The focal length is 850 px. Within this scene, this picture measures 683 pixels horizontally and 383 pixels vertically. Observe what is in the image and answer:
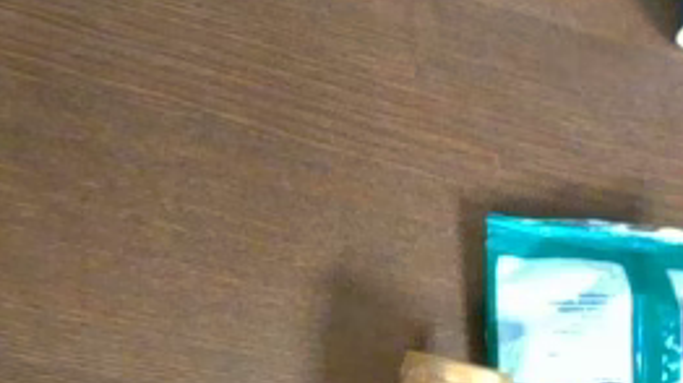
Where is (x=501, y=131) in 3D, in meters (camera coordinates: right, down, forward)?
(0.083, -0.033, 0.483)

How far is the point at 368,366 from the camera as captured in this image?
42.8 centimetres

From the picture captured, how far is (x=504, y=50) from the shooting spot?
0.493 meters

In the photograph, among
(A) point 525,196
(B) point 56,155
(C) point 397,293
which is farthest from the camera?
(A) point 525,196

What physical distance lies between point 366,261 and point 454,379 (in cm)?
7.7

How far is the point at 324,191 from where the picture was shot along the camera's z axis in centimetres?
43.6

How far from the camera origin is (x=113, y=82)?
402mm

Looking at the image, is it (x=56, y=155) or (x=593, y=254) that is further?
(x=593, y=254)

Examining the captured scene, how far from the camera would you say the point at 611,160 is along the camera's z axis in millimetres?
506

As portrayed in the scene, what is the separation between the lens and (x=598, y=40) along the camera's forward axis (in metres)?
0.519

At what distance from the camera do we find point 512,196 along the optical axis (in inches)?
18.78

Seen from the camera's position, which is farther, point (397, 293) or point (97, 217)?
point (397, 293)

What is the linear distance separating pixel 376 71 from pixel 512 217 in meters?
0.102

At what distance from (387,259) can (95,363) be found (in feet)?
0.508

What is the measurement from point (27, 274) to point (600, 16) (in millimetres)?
356

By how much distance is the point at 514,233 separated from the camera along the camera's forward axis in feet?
1.494

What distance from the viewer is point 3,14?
386 mm

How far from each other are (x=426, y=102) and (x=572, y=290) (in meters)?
0.118

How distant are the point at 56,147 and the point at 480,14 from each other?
249mm

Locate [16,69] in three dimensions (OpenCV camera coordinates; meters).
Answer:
(-0.155, -0.058, 0.384)

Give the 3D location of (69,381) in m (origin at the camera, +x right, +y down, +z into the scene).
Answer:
(-0.122, 0.086, 0.369)

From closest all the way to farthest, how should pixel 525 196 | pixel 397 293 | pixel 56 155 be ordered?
pixel 56 155, pixel 397 293, pixel 525 196
